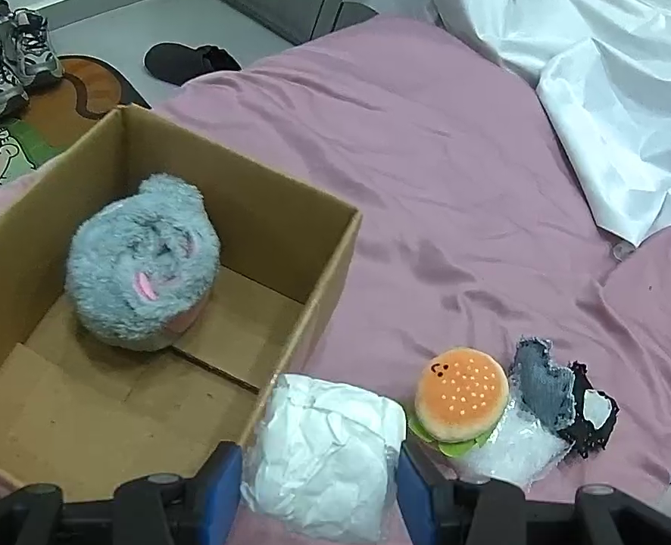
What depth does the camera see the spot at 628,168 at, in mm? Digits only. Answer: 587
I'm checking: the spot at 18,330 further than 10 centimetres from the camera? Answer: yes
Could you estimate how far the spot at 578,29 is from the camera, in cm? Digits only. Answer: 67.2
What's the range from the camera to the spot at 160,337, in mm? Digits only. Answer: 271
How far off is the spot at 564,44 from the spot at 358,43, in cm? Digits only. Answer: 28.3
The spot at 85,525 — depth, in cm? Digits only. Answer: 8.4
